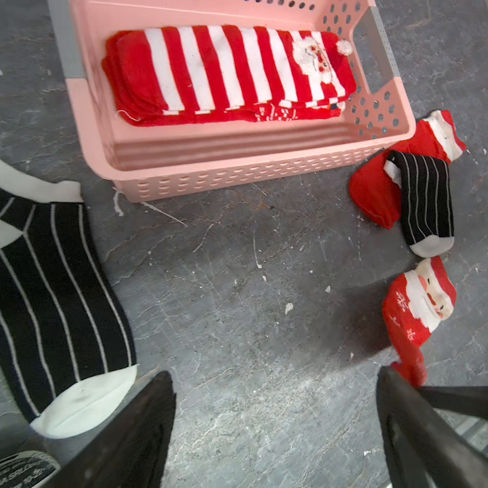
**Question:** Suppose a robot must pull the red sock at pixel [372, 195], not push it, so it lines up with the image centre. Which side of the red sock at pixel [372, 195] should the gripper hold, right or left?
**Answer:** left

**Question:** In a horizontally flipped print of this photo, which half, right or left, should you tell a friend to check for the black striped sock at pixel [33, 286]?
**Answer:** right

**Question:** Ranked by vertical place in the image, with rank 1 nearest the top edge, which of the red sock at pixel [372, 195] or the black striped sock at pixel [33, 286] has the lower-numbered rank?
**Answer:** the red sock

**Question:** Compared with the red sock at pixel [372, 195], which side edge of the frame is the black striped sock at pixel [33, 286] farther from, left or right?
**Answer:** right

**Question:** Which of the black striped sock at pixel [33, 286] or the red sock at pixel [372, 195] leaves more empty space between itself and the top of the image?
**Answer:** the black striped sock

